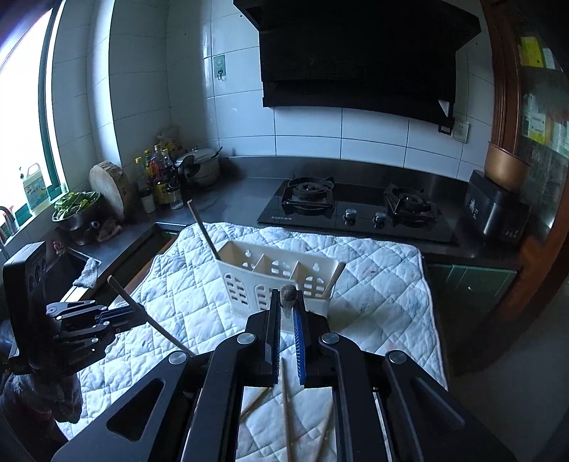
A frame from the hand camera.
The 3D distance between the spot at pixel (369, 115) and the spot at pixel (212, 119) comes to 32.1 inches.
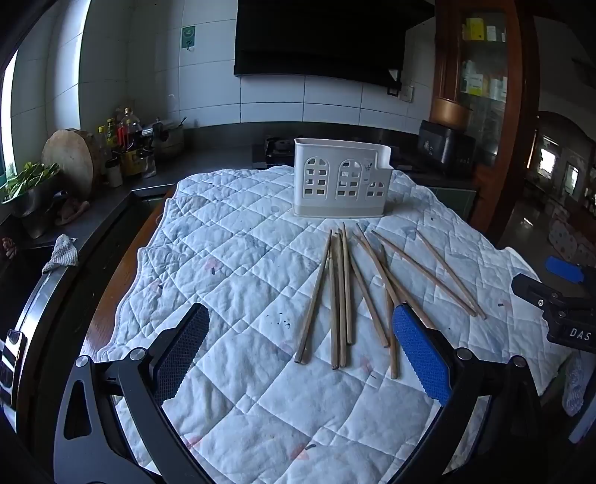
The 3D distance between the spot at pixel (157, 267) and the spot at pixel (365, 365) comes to 12.4 inches.
